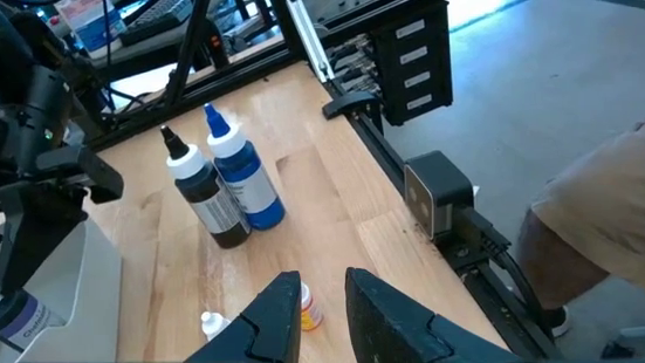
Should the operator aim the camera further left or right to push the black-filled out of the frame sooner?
right
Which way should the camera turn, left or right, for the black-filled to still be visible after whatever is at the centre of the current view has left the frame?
left
